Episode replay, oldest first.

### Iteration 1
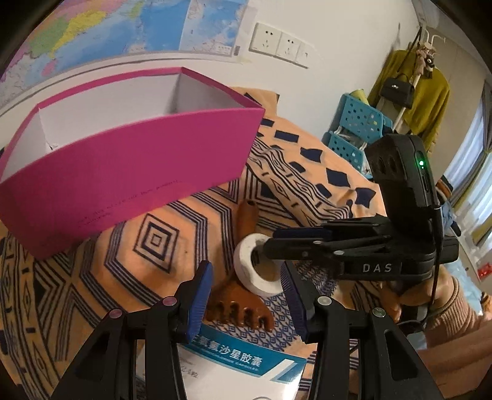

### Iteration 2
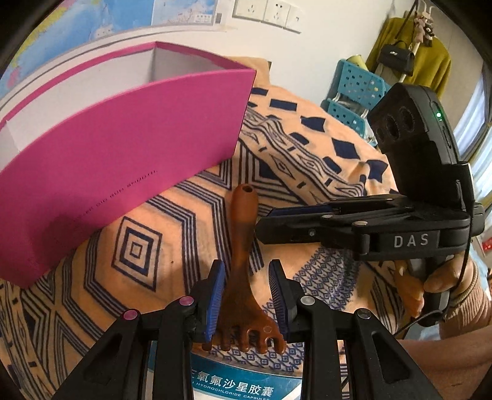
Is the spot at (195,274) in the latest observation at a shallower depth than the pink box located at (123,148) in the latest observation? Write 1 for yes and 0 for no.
0
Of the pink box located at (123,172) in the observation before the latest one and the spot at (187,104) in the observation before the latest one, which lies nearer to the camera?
The pink box located at (123,172) in the observation before the latest one.
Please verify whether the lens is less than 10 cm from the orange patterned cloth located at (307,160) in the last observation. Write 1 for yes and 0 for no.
0
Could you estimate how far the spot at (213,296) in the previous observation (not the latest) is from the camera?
14.5 cm.
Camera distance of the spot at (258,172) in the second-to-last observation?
27.9 cm.
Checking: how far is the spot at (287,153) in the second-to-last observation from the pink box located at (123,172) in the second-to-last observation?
29.0 cm.
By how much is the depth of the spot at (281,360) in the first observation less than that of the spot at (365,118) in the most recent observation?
51.7 cm.
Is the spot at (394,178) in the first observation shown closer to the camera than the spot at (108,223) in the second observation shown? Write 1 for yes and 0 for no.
1
